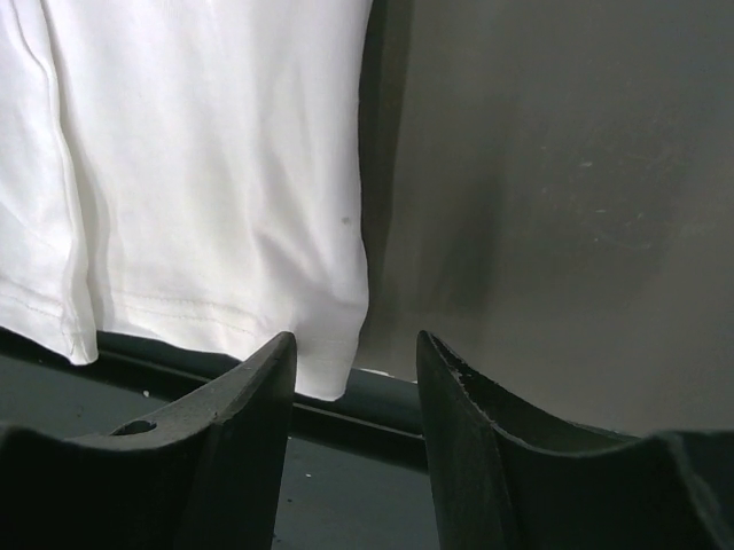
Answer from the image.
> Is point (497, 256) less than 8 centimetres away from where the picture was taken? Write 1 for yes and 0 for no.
0
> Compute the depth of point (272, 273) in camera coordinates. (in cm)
15.5 centimetres
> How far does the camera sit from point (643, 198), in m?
0.127 metres
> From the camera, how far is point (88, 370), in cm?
21.2 centimetres
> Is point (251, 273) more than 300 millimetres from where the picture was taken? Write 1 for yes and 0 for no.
0
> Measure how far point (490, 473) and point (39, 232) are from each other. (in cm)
18.6 centimetres
